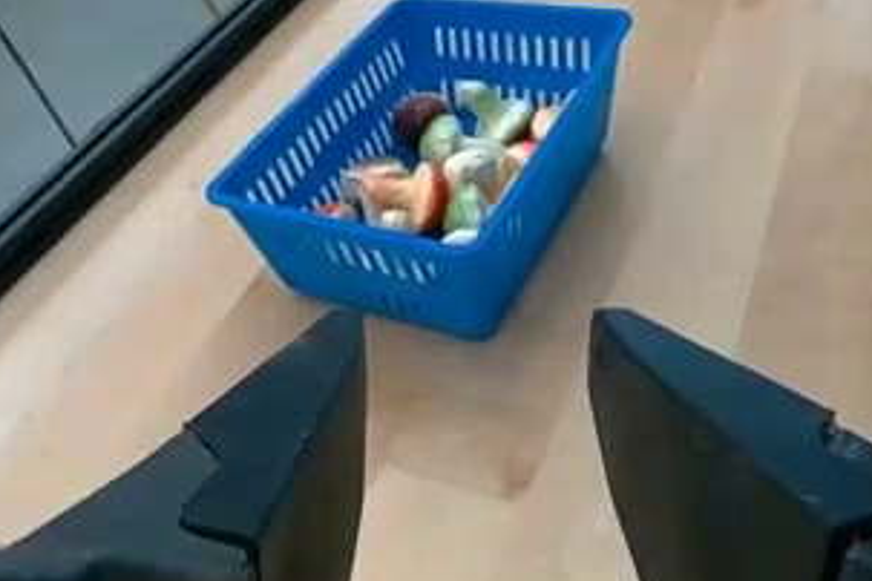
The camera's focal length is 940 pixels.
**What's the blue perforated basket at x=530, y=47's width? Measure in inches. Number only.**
4.6

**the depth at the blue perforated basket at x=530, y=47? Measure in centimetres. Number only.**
40.3

